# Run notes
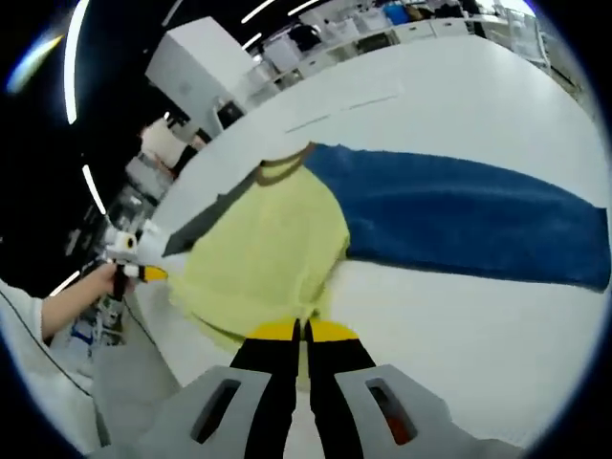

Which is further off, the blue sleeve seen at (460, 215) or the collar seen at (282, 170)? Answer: The collar.
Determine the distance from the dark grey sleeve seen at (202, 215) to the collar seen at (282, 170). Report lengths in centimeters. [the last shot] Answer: 27.3 cm.
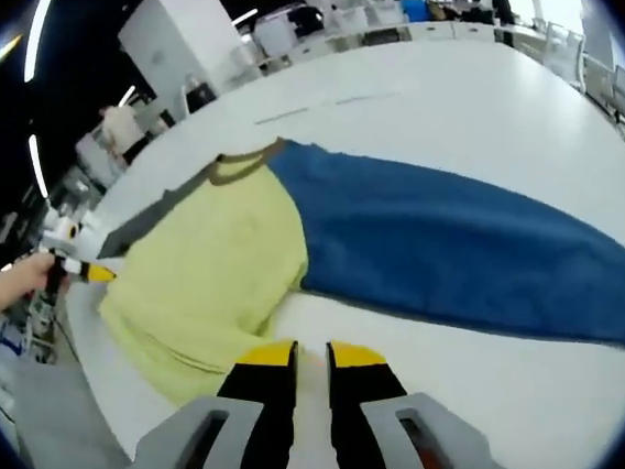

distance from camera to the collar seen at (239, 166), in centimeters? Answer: 31.2 cm.
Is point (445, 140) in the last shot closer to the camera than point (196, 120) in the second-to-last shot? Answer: Yes.
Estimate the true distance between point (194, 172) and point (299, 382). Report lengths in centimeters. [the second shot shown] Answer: 41.5 cm.
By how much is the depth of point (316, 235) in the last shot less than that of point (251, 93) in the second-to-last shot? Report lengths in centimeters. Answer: 226.7 cm.
